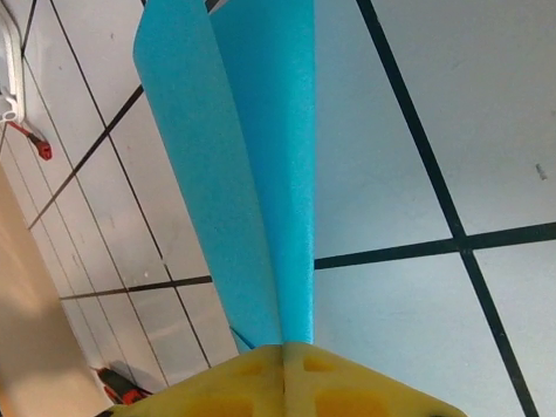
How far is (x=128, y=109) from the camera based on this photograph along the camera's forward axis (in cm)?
24.2

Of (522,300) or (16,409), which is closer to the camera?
(522,300)

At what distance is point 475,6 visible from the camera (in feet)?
0.317

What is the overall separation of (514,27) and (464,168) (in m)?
0.033

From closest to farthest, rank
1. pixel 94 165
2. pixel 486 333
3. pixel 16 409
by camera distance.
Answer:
pixel 486 333
pixel 94 165
pixel 16 409

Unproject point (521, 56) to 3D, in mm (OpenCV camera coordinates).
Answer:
(50, -31, 94)

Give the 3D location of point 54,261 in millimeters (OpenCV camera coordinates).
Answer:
(-268, 64, 550)

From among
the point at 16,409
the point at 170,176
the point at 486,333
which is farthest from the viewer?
the point at 16,409

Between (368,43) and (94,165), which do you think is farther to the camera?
(94,165)

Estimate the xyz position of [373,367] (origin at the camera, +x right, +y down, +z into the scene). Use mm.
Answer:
(34, 56, 165)

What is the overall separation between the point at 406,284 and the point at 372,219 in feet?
0.071

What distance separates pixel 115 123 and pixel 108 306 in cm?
22.1

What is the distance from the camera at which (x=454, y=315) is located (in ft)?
0.427

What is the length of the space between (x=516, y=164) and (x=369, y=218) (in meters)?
0.048

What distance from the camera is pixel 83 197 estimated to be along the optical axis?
1.187 ft

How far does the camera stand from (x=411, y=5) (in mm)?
107

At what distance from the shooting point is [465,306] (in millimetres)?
126

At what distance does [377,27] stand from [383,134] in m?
0.028

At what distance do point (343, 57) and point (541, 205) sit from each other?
0.062 m

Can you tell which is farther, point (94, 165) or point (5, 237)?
point (5, 237)

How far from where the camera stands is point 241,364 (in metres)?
0.081

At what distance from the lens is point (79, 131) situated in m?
0.314

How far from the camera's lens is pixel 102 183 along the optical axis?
314mm
